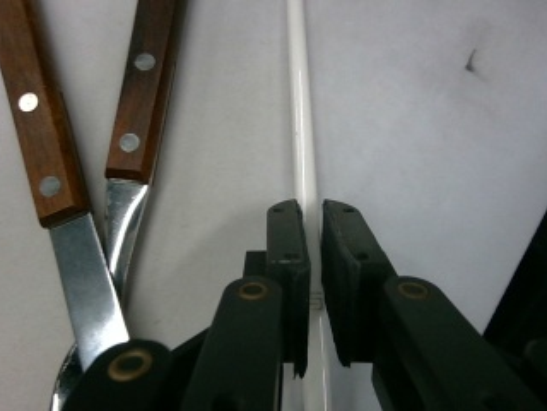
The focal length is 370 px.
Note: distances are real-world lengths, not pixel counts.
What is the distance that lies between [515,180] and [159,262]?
0.12m

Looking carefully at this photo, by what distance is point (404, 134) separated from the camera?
0.12 meters

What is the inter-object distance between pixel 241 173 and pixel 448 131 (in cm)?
7.2

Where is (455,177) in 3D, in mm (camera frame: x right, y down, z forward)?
(60, -9, 122)

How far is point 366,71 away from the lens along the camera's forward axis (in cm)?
12.9

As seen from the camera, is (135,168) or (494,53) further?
(494,53)

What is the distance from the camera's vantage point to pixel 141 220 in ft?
0.36

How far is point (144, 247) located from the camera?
112 mm

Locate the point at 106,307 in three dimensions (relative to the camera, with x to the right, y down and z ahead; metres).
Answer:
(-0.045, 0.027, 0.100)

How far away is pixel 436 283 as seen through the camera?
0.11m

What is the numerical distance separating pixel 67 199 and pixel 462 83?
134mm

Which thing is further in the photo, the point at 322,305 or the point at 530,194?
the point at 530,194

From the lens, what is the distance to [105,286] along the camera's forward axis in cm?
10.2

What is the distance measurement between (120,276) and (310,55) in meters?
0.10

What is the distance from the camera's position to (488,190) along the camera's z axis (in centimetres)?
12.1

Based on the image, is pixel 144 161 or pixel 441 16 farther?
pixel 441 16

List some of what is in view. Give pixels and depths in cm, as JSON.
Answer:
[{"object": "thin white rod", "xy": [299, 129], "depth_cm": 12.2}]

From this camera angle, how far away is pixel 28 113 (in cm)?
11.0
